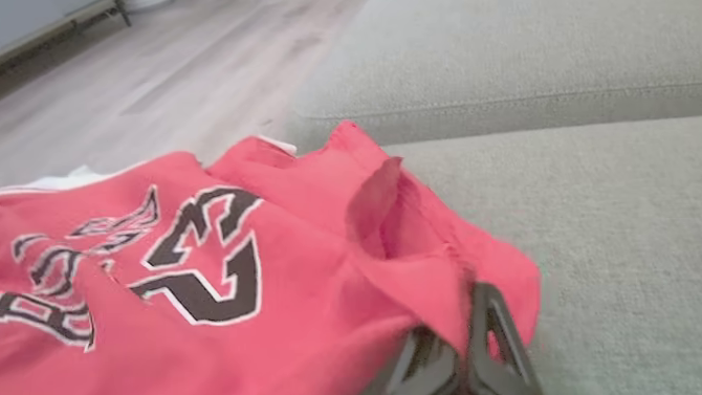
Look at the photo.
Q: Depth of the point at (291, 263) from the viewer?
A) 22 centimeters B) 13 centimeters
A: A)
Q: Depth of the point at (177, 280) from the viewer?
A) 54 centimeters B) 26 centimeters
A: B)
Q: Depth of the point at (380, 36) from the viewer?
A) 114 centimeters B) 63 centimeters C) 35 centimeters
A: B)
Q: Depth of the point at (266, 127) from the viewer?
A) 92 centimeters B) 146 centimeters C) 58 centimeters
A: B)
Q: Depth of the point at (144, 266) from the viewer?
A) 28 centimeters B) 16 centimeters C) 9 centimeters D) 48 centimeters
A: A)
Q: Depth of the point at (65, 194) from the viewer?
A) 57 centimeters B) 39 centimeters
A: B)
